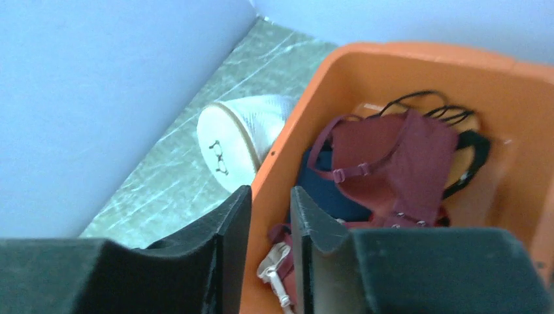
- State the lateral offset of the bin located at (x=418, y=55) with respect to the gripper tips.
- Right: 6.6 in.
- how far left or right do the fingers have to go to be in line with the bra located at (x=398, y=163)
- Right: 5.3 in.
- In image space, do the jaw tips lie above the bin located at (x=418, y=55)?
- No.
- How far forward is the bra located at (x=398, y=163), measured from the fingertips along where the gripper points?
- Approximately 4.5 in.
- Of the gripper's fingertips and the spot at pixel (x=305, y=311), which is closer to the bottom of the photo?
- The spot at pixel (x=305, y=311).
